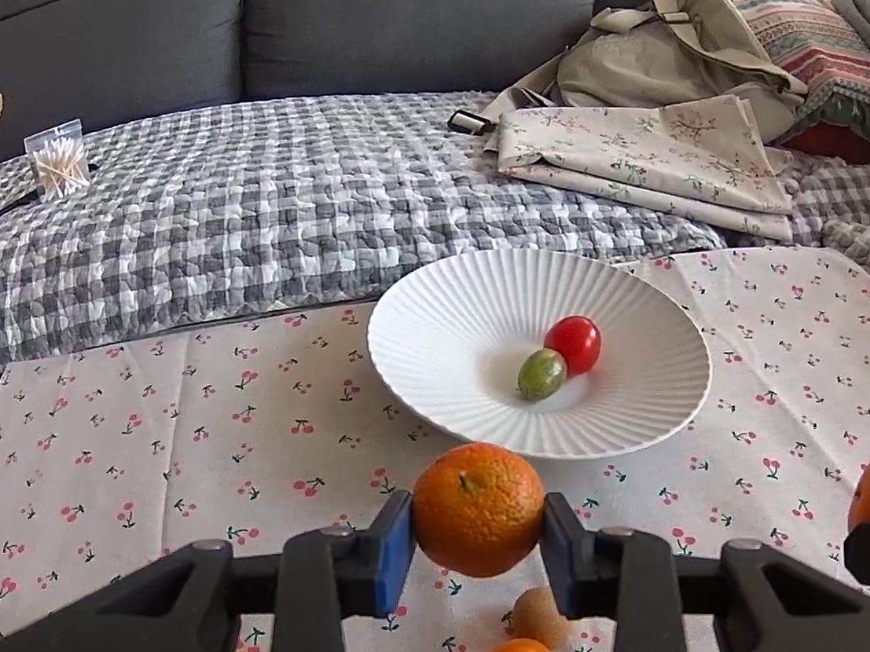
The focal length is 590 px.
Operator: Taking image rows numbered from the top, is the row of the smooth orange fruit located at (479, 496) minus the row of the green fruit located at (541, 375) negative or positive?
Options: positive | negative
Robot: positive
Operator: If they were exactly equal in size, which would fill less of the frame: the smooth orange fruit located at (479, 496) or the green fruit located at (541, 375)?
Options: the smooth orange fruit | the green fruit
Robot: the green fruit
